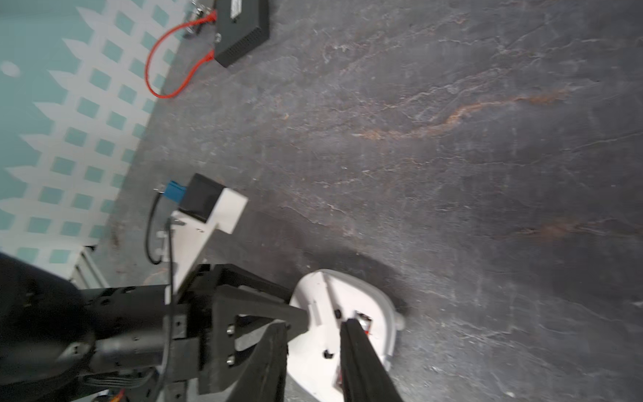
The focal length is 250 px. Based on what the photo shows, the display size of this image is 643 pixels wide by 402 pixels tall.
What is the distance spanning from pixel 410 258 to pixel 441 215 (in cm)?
4.5

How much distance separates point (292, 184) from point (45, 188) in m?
0.527

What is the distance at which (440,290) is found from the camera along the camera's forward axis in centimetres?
21.1

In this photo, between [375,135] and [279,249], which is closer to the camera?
[375,135]

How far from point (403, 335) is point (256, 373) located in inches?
7.12

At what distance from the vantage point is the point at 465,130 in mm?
231

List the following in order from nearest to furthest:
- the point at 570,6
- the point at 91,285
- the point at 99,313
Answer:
the point at 99,313
the point at 570,6
the point at 91,285

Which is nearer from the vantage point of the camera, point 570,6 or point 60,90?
point 570,6

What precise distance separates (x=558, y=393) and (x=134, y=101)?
2.512ft

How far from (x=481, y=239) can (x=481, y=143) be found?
3.12 inches

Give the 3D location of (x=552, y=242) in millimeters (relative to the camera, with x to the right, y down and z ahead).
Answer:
(170, 29, 187)

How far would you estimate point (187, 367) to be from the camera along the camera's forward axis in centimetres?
16.5

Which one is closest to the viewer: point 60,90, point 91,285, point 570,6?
point 570,6

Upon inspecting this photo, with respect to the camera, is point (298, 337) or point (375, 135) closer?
point (298, 337)

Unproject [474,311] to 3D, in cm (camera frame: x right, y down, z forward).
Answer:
(12.0, 8.1, 19.8)

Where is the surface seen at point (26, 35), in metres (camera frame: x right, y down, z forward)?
(-0.500, -0.260, 0.397)

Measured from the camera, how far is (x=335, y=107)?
0.302 meters

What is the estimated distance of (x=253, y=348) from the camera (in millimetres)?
199

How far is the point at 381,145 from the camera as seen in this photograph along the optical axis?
0.264m

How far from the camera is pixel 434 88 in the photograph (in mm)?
253

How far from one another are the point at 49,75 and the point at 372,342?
0.664 meters

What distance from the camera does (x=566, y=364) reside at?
17.0 cm

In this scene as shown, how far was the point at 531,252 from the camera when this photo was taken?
7.52 inches
